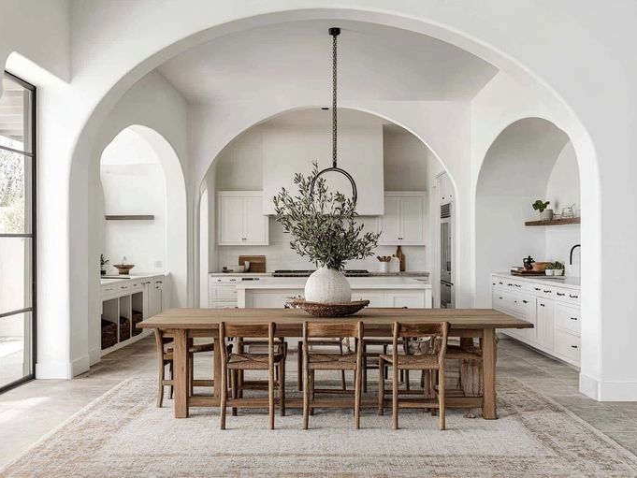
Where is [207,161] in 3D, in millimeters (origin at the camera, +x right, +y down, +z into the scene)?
(-1602, -1118, 8274)

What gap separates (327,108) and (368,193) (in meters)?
1.90

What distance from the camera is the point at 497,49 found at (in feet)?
15.8

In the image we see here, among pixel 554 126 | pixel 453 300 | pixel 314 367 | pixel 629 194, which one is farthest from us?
pixel 453 300

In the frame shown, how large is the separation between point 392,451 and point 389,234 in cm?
739

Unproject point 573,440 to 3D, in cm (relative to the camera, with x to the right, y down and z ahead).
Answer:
(165, 130, 367)

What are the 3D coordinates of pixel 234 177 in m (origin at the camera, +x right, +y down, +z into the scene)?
(-1.62, -1.19, 11.05)

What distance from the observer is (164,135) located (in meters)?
7.30

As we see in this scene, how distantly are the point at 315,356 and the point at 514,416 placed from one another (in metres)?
1.54

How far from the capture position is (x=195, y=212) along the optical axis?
8.43m

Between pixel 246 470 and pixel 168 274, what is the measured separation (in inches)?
215

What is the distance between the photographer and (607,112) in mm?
4750

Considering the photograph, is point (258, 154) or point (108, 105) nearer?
point (108, 105)

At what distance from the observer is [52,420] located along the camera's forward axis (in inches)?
163

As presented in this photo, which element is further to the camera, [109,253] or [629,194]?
[109,253]

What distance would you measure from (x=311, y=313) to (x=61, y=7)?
3.48m

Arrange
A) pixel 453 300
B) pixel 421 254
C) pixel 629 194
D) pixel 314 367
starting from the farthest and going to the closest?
pixel 421 254 > pixel 453 300 > pixel 629 194 > pixel 314 367

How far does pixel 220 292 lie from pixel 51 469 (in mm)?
6853

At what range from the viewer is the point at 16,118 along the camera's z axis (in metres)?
5.06

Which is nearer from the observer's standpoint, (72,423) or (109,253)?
(72,423)

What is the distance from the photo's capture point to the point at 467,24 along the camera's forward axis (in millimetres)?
4802

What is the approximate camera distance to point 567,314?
5819mm

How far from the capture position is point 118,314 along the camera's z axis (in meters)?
6.97
